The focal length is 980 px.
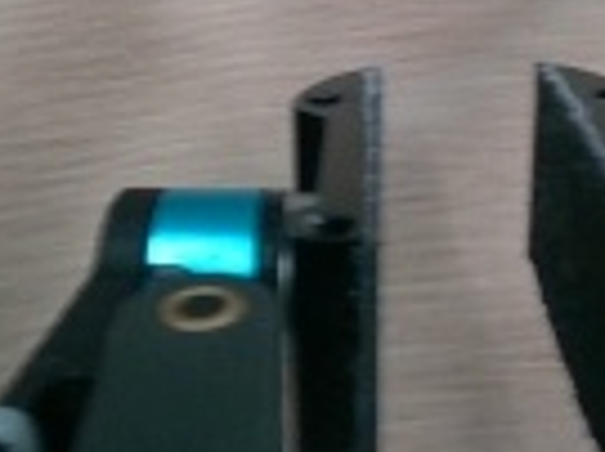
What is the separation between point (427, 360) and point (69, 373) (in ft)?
0.263

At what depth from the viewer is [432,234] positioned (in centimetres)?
15.5

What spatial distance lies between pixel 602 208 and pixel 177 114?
3.86 inches

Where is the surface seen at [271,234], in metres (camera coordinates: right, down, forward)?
(-0.002, 0.001, 0.079)

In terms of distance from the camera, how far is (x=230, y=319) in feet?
0.223

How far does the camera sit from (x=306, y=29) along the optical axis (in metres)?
0.172

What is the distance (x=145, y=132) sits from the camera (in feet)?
0.551

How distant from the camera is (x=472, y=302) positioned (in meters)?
0.147

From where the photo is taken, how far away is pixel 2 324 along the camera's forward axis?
158mm

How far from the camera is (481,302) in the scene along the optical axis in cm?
14.7

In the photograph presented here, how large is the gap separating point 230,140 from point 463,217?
4.1 centimetres

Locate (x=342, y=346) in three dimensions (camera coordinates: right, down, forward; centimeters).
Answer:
(0.3, 0.9, 7.7)

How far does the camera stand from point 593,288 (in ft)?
0.289

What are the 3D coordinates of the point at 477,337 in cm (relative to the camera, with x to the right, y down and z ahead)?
(2.6, 1.6, 14.3)

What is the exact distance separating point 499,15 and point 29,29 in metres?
0.085

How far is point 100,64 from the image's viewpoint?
0.172m

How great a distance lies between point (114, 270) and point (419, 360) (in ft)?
0.237
